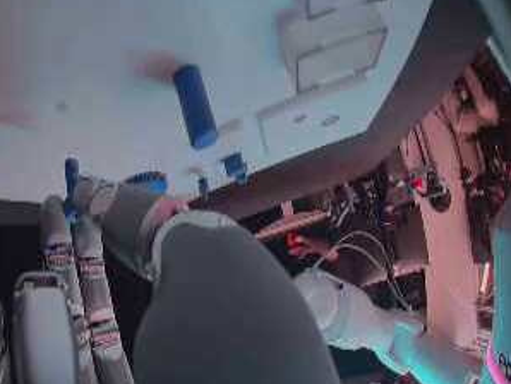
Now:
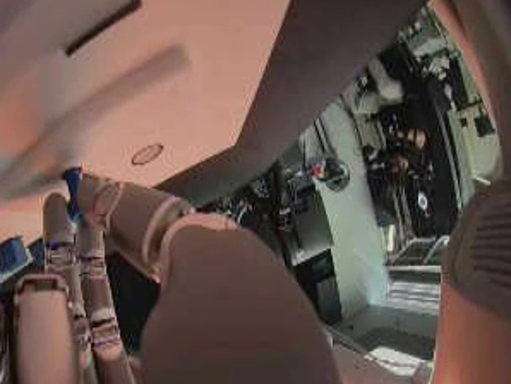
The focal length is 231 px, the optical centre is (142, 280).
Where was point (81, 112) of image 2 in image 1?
[323, 88]
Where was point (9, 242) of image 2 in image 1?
[237, 154]
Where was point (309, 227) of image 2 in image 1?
[407, 241]
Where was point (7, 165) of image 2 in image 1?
[282, 100]
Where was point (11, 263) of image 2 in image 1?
[238, 168]
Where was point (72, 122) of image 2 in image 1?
[318, 91]
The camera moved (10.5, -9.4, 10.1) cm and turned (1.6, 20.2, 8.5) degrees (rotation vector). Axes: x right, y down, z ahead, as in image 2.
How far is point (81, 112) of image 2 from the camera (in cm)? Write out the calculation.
Match in image 1: (323, 88)
Lens distortion: too large to triangulate
Depth ≈ 8.4 cm
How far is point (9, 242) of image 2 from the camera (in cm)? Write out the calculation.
Match in image 1: (237, 154)
Lens distortion: too large to triangulate
Depth ≈ 16.0 cm
